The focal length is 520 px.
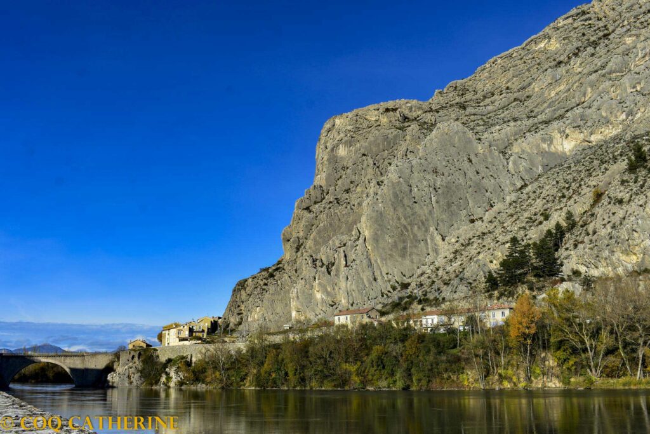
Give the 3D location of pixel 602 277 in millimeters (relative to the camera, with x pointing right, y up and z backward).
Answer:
(40041, -8714, -75500)

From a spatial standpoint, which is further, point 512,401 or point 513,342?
point 513,342

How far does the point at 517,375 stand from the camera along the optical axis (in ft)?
233

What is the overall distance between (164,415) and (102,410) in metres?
11.5

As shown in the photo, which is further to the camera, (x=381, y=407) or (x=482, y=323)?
(x=482, y=323)

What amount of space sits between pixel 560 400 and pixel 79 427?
3853cm

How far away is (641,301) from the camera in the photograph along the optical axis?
2506 inches

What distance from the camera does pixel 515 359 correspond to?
237 feet

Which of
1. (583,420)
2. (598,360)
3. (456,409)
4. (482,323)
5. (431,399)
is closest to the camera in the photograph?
(583,420)

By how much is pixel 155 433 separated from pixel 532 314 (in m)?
54.5

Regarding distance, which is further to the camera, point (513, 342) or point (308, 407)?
point (513, 342)

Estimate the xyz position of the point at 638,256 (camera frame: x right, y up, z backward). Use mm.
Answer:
(44745, -5621, -74625)

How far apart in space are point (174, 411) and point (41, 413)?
11.7m

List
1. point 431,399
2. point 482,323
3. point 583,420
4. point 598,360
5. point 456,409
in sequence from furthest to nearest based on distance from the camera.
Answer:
point 482,323, point 598,360, point 431,399, point 456,409, point 583,420

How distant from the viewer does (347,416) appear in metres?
38.7

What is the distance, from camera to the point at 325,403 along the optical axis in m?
51.6

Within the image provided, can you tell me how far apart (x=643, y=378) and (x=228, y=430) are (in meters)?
52.0

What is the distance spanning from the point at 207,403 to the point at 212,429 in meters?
27.8

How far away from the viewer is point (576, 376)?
66.3 m

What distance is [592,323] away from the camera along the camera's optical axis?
66.9m

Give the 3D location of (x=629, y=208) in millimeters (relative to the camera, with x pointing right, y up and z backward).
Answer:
(45842, 1243, -78688)

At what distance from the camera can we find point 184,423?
36.6m

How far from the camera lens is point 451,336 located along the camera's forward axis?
79688 millimetres
